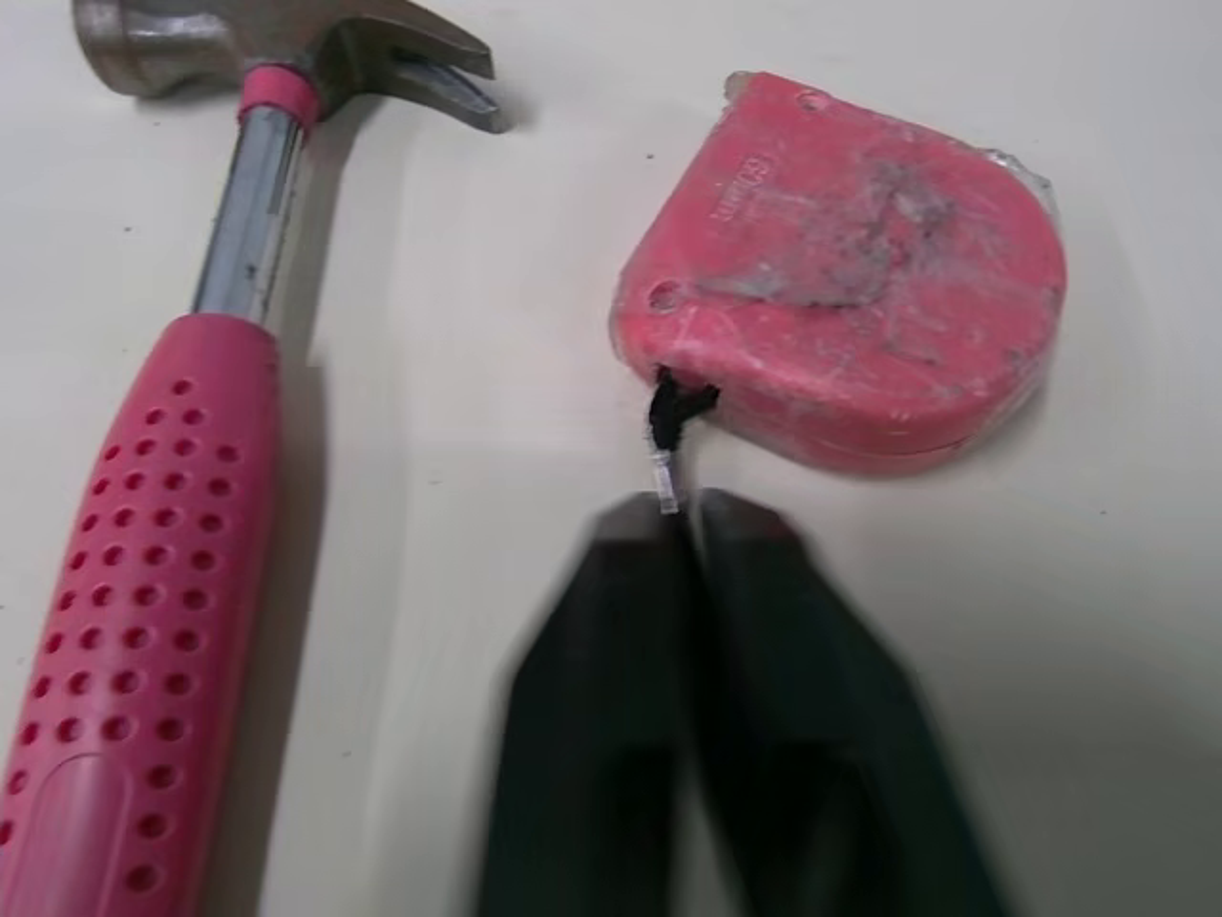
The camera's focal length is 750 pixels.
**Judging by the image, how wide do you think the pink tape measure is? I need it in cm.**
5.6 centimetres

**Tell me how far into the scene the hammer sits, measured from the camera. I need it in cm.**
8.6 centimetres

